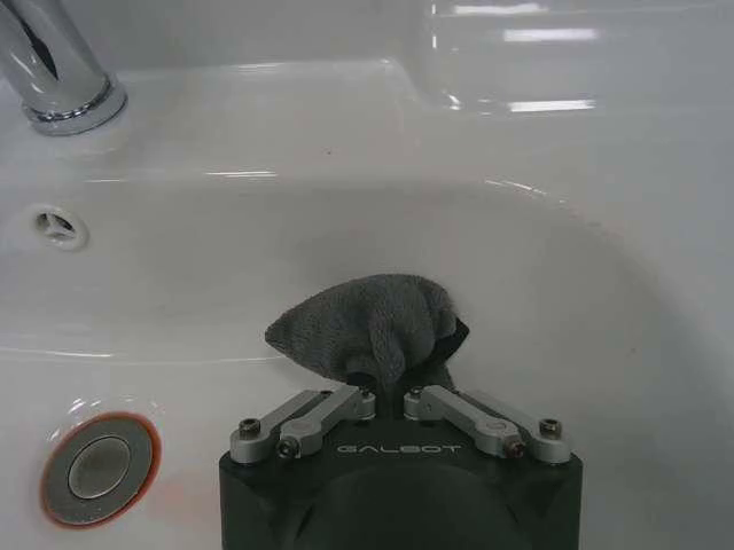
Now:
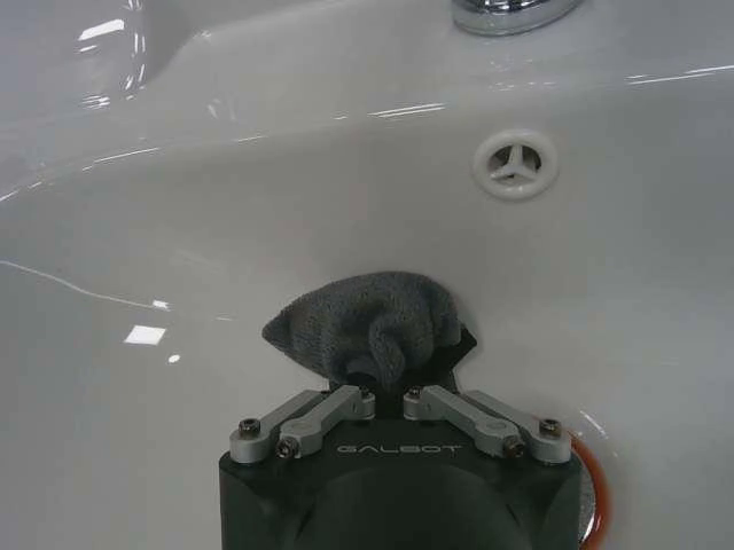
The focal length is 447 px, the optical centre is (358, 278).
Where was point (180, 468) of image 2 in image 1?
out of view
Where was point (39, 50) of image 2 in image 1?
out of view
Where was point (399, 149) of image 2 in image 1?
out of view
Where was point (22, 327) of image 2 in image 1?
out of view
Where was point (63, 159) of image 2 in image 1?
out of view
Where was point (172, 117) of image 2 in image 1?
out of view
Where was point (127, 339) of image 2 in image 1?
out of view
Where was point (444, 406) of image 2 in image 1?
on the gripper
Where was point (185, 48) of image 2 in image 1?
out of view
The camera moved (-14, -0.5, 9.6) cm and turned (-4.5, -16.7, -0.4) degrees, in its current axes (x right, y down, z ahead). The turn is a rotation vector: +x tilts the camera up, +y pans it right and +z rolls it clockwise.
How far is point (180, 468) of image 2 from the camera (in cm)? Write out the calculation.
Match in image 1: out of view, so can't triangulate
Depth by eye: about 23.8 cm
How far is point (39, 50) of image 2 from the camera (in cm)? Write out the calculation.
Match in image 1: out of view, so can't triangulate
Depth by eye: about 23.3 cm
